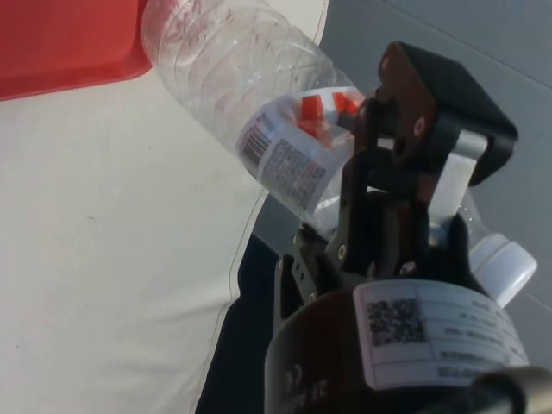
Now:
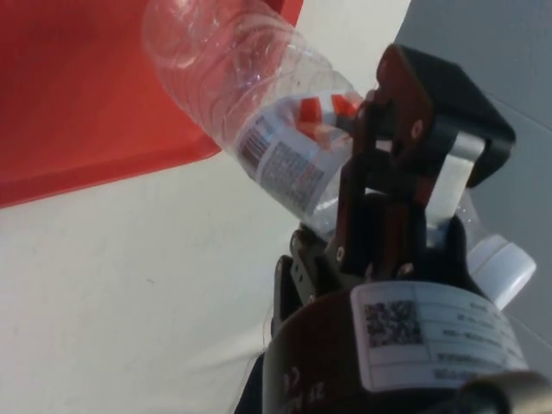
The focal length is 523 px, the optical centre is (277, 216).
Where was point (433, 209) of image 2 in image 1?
moved
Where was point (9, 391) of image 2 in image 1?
out of view
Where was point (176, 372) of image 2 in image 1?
[138, 319]
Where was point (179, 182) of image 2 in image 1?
[108, 108]
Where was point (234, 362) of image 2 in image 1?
[202, 312]
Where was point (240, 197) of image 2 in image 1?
[182, 129]
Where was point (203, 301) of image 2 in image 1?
[157, 244]
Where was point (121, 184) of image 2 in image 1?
[39, 105]
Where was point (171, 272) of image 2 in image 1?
[114, 209]
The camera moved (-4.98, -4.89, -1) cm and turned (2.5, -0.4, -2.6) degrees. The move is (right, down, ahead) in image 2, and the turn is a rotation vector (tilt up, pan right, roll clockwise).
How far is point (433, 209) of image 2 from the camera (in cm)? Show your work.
In image 1: it moved, so can't triangulate
Estimated depth ≈ 14.2 cm
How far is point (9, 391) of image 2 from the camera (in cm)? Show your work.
In image 1: out of view, so can't triangulate
Estimated depth ≈ 47.0 cm
